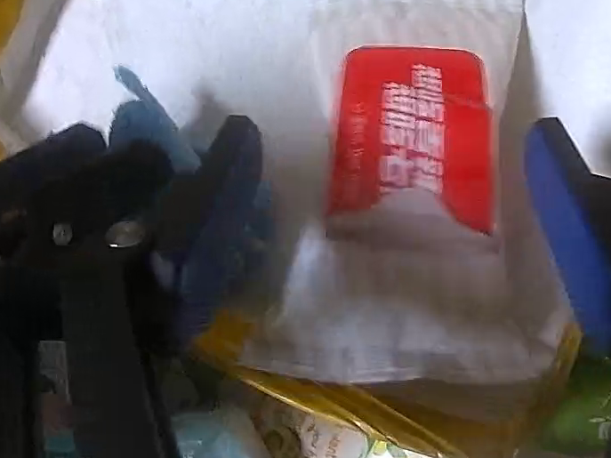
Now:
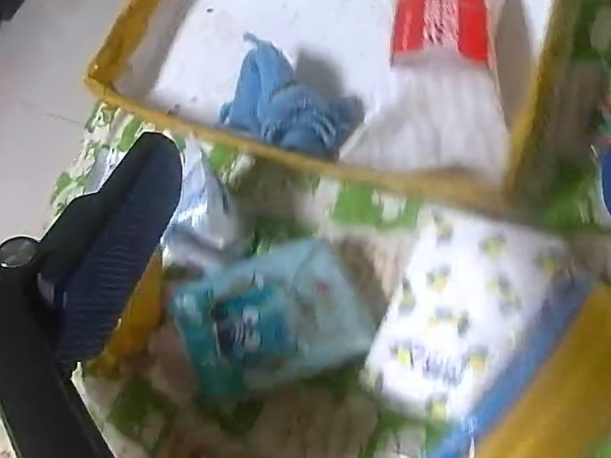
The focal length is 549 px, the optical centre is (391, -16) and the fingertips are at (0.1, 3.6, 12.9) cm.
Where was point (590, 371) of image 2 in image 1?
out of view
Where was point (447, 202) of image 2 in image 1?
[410, 444]
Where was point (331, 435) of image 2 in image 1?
out of view
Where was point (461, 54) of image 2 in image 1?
[445, 209]
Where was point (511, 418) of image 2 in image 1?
out of view
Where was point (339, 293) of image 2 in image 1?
out of view
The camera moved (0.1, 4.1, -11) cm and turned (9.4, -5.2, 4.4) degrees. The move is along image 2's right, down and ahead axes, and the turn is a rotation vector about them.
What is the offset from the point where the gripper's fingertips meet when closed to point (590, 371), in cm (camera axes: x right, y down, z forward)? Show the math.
Same point in image 1: out of view, so can't triangulate
Depth by eye ≈ 12.3 cm
Right of the camera ≈ 5.8 cm
Down from the camera ≈ 11.3 cm
From the fingertips = (right, down, depth) − fingertips = (5.8, 11.3, 12.3) − (0.1, 3.6, 12.9) = (5.7, 7.7, -0.6) cm
Would the fingertips close on that exact spot? no
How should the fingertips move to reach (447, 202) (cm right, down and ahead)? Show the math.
Same point in image 1: (410, 444)
Lens distortion: too large to triangulate
Depth by eye ≈ 19.0 cm
Right of the camera ≈ 2.1 cm
Down from the camera ≈ 8.0 cm
From the fingertips = (right, down, depth) − fingertips = (2.1, 8.0, 19.0) − (0.1, 3.6, 12.9) = (2.0, 4.4, 6.1) cm
Would the fingertips close on that exact spot? no
